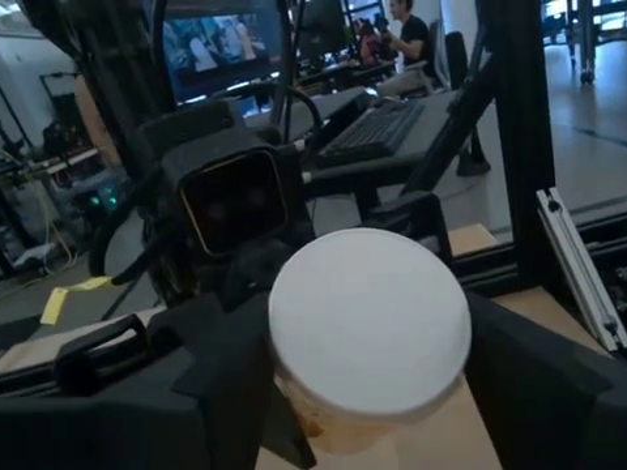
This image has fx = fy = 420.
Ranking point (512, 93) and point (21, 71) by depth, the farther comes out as point (21, 71).
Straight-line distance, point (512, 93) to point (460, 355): 0.348 meters.
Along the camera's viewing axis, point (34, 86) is 4.351 meters out.
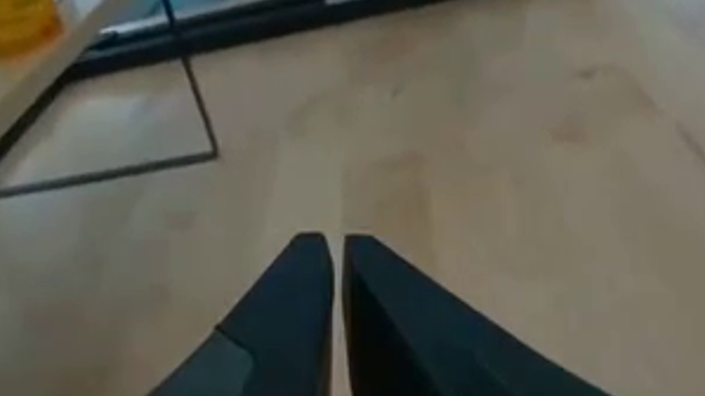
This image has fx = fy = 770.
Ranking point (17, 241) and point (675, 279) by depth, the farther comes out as point (17, 241).
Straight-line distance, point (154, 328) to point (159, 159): 0.201 meters.
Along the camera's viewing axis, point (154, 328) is 0.381 meters out.
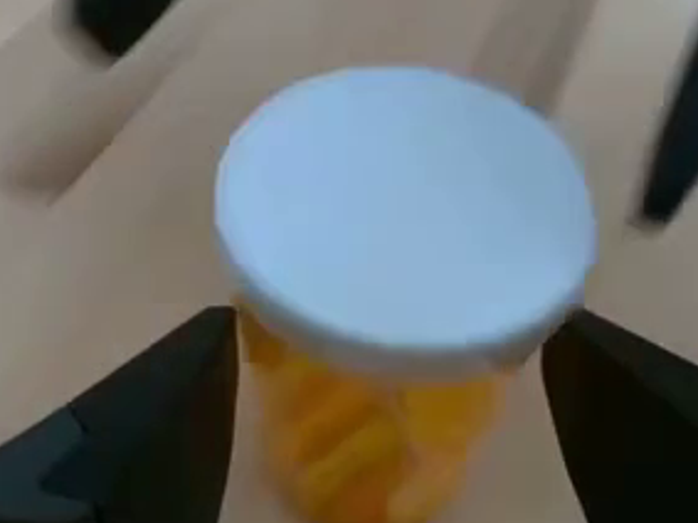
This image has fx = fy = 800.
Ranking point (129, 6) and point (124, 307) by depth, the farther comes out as point (124, 307).
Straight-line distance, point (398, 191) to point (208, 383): 0.032 meters.
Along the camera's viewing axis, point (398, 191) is 0.097 meters out.
